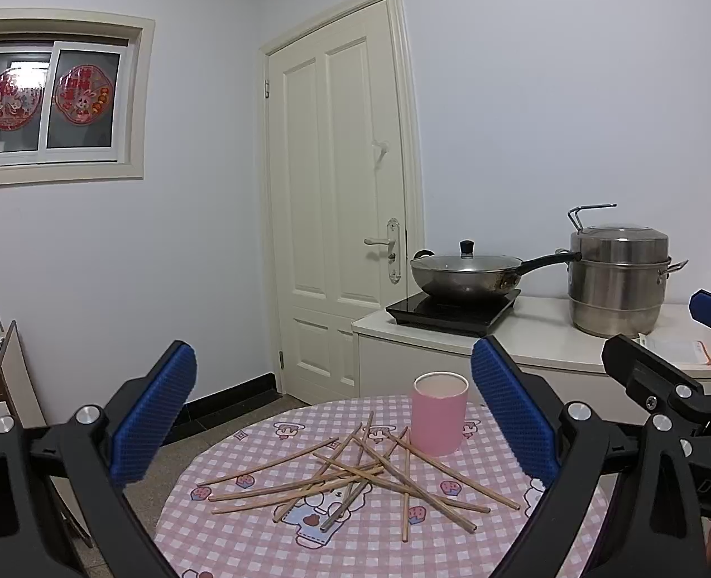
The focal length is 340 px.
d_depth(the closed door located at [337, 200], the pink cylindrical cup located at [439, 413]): 1.045 m.
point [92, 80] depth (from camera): 1.061 m.
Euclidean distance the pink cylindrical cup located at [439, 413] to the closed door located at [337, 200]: 1.203 m.
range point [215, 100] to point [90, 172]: 0.774 m.
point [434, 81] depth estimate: 1.084 m.
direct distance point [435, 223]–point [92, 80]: 1.718 m.
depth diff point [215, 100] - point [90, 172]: 0.405 m.
